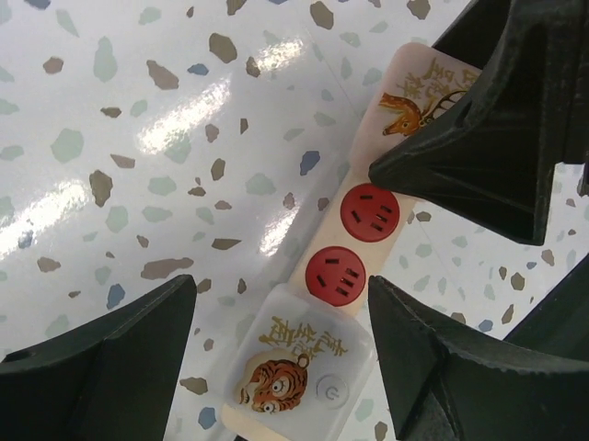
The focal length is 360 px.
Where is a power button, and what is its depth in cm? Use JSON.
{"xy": [332, 390], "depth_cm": 15.4}
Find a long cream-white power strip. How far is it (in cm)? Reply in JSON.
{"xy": [424, 80], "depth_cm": 16.8}
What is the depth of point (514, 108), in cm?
9.9
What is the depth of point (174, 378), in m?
0.123
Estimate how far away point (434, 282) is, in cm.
28.9
